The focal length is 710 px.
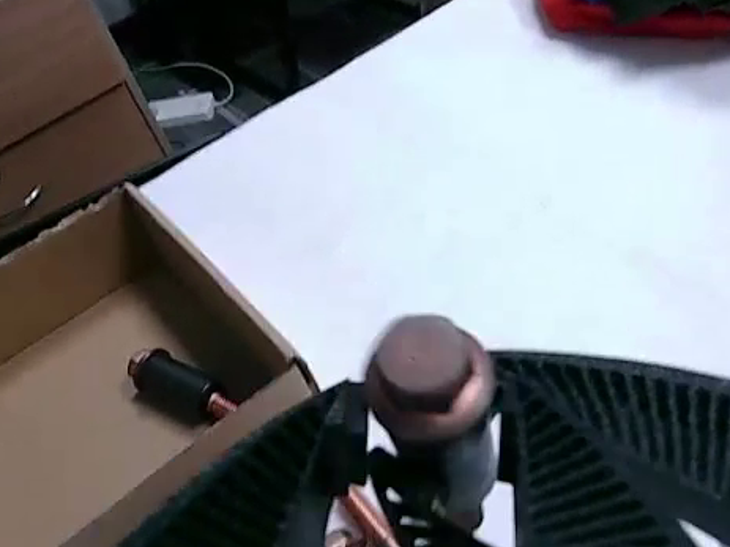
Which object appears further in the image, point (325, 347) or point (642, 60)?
point (642, 60)

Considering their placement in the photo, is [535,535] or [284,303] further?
[284,303]

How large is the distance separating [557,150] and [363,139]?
0.119 meters

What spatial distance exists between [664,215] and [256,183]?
0.765 feet

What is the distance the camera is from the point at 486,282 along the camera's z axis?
0.344 metres

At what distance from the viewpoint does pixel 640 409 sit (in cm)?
13.0

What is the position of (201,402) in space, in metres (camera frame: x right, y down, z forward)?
(-0.072, 0.057, 0.316)

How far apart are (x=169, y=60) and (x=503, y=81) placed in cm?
173.3

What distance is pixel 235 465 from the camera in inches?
4.22

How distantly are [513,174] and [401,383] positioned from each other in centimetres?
28.7

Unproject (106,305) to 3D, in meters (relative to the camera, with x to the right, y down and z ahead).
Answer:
(-0.139, 0.017, 0.392)

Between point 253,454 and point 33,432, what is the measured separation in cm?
27.6

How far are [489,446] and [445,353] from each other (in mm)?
25

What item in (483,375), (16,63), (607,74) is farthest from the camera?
(16,63)

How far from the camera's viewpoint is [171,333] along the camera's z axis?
367mm

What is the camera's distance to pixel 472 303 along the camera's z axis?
0.338 meters

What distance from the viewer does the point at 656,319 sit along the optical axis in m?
0.307

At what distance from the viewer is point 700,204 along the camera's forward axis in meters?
0.344

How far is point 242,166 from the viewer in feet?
1.478

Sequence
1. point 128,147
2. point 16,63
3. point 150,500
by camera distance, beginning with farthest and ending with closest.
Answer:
point 128,147 → point 16,63 → point 150,500

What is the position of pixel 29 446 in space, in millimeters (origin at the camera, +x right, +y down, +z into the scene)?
(-156, 81, 339)

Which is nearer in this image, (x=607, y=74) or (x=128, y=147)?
(x=607, y=74)

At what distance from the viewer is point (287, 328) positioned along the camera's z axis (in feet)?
1.161
